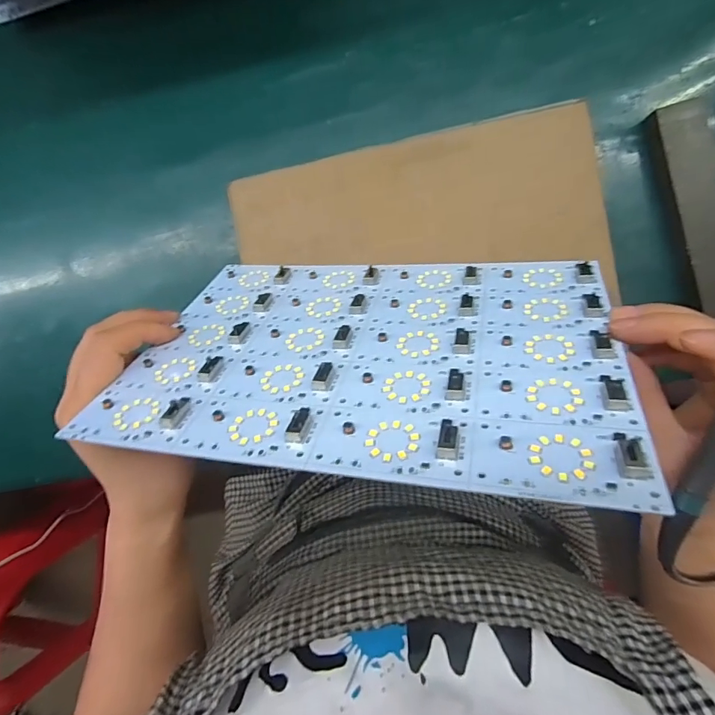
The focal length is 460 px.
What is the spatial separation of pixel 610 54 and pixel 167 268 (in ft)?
1.132

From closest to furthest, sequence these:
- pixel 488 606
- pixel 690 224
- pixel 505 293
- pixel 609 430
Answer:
pixel 609 430 < pixel 488 606 < pixel 505 293 < pixel 690 224

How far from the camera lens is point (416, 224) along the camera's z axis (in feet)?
1.055

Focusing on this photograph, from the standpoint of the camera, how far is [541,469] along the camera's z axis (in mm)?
157

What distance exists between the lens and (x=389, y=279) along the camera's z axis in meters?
0.280

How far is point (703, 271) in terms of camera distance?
295 mm

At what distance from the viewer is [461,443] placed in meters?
0.172

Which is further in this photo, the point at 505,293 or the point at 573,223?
the point at 573,223

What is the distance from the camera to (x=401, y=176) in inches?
12.39

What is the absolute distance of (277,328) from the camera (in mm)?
254

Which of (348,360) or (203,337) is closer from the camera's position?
(348,360)

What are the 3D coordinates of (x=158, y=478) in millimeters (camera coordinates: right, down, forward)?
(-111, 68, 255)

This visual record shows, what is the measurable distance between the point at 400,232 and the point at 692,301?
0.649ft

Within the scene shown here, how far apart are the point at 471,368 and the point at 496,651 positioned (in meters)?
0.130

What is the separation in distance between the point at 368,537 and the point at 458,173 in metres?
0.278

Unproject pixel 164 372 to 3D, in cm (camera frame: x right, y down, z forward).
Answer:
(-9.9, 0.8, 23.3)

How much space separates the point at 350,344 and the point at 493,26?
0.832ft

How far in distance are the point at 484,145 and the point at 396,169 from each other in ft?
0.199

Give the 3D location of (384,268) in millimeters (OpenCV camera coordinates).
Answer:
(17, -57, 291)

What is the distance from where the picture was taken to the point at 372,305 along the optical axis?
0.849ft

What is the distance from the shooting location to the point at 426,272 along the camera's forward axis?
27.9 cm

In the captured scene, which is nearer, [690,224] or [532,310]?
[532,310]

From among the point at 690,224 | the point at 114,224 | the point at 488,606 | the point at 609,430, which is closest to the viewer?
the point at 609,430
